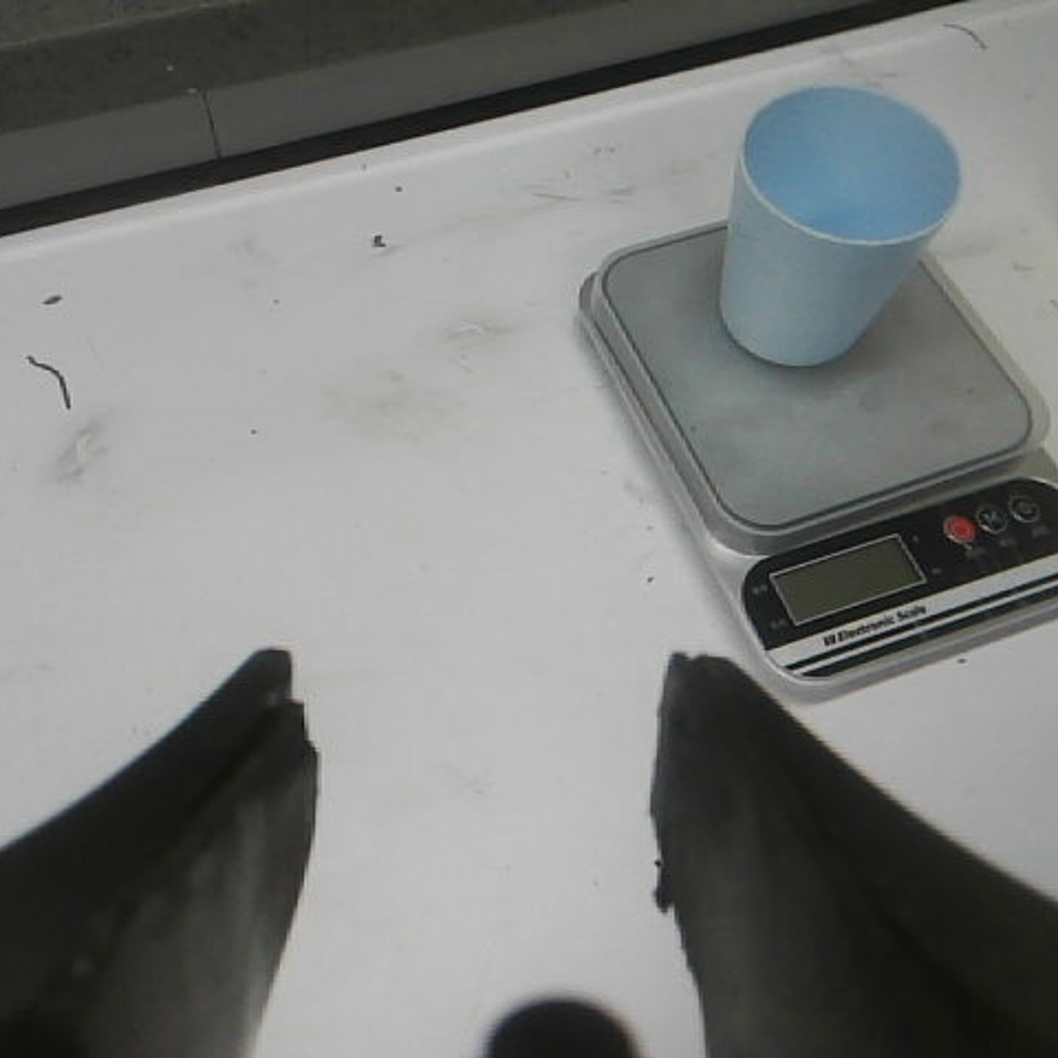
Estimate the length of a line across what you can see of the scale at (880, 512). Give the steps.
Actual span ≈ 14.7 cm
Edge pixels: (683, 513), (1000, 348)
Apparent span = √((1000 − 683)² + (513 − 348)²) = 357 px
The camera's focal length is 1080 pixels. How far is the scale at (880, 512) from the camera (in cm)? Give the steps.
Depth = focal length × actual span ÷ apparent span = 1080 × 14.7 ÷ 357 = 44.5 cm
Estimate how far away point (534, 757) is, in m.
0.38
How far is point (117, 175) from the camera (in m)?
0.51
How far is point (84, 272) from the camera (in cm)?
49.1
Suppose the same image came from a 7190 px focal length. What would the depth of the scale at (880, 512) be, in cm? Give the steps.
Depth = focal length × actual span ÷ apparent span = 7190 × 14.7 ÷ 357 = 296.1 cm
